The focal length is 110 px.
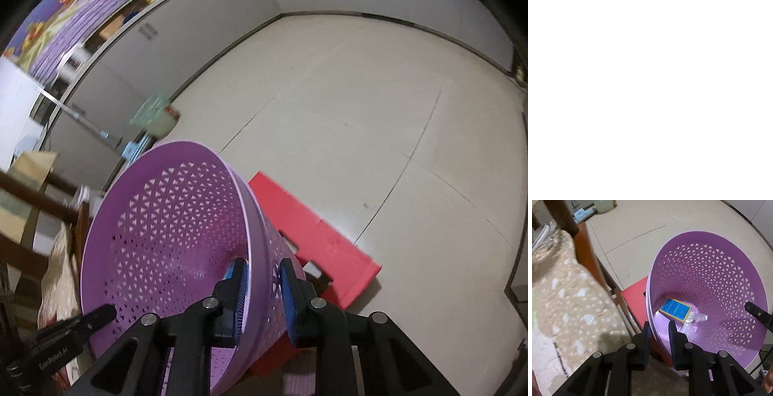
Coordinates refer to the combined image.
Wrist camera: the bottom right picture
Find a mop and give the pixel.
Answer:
(581,213)

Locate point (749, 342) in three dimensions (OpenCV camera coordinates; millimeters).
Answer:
(158, 76, 121)

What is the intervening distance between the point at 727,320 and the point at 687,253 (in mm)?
144

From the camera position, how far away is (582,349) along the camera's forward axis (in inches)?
3.31

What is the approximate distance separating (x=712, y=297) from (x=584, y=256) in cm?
23.4

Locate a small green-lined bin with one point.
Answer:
(604,200)

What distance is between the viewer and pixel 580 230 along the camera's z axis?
146 millimetres

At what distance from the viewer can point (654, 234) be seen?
2.225 ft

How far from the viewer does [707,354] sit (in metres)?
0.068

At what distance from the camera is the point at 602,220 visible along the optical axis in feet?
2.418

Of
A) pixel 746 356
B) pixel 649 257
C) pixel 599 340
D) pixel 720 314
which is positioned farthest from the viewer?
pixel 649 257

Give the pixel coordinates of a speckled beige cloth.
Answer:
(560, 292)

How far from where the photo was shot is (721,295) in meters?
0.188

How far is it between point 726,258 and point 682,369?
18.1cm

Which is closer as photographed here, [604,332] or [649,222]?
[604,332]

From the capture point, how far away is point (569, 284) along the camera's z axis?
0.099 meters

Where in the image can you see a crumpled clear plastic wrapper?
[701, 317]

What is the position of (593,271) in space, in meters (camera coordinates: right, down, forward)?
(-0.072, -0.031, 0.120)

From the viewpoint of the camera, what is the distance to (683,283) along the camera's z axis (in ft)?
0.695

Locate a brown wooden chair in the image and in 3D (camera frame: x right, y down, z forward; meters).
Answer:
[584,247], at (-0.104, -0.075, 0.134)

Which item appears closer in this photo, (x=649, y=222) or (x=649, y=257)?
(x=649, y=257)

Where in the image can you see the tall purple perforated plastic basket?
[706,276]

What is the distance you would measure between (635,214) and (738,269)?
933mm
